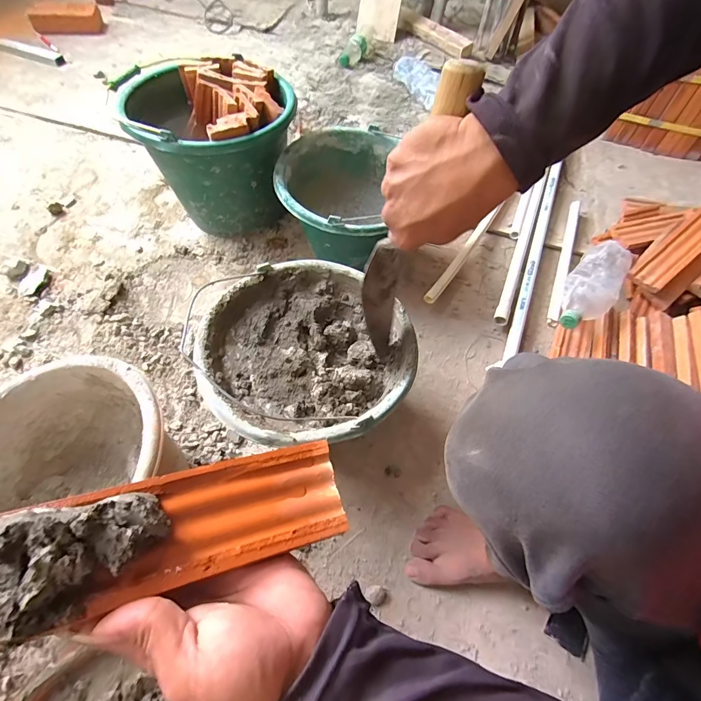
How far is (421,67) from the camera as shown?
3.642ft

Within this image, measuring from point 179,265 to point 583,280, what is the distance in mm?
784

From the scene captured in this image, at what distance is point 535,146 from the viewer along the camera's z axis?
232mm

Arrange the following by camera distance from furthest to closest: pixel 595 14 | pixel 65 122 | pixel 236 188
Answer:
pixel 65 122 → pixel 236 188 → pixel 595 14

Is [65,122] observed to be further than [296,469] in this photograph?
Yes

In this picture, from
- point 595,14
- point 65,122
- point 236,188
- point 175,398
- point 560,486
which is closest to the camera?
point 560,486

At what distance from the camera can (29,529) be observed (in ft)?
0.58

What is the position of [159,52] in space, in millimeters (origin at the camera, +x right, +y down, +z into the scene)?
(-629, -980, 1193)

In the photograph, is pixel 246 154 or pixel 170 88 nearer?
pixel 246 154

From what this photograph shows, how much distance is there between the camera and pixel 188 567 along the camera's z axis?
203 millimetres

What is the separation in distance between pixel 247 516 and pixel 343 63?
4.614 feet

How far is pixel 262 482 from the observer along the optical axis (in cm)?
24.5

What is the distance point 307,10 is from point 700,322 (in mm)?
1698

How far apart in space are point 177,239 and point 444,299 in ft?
1.89

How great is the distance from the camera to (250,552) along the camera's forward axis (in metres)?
0.21

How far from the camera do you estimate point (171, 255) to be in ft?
2.45

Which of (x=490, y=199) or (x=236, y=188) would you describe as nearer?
(x=490, y=199)

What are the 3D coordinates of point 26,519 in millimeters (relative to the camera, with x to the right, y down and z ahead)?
(-157, 82, 176)

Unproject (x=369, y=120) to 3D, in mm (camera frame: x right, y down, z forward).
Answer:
(56, -671, 1060)

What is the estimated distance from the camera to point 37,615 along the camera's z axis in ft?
0.56

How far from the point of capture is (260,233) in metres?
0.80

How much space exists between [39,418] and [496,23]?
174.9 cm

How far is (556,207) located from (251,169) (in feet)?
2.40
